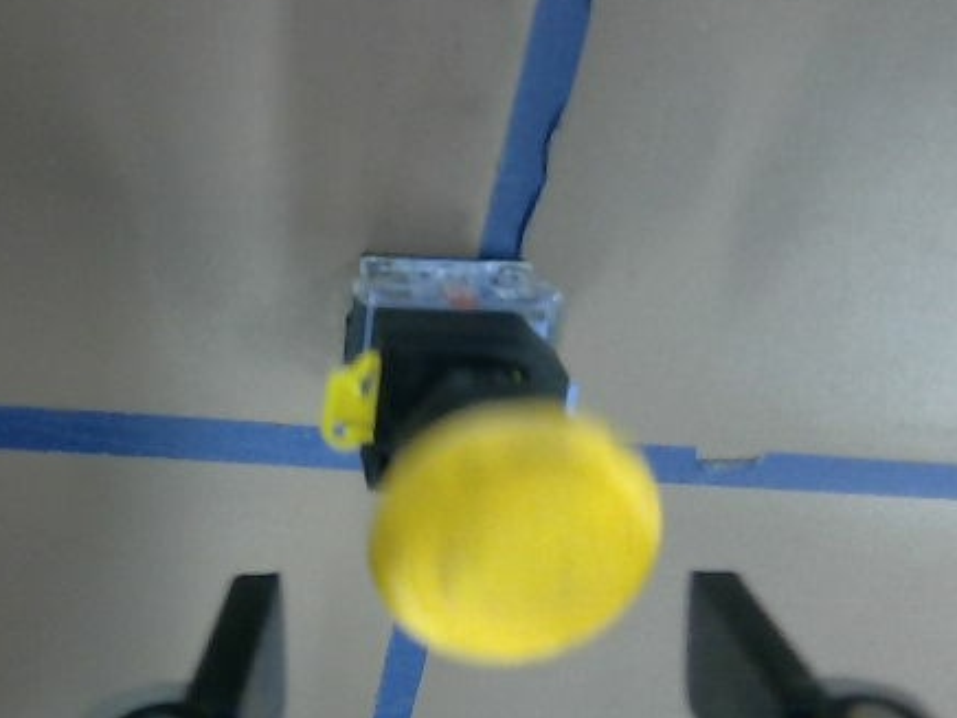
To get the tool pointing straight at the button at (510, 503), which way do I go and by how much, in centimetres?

Roughly 0.1 cm to the right and 2.8 cm up.

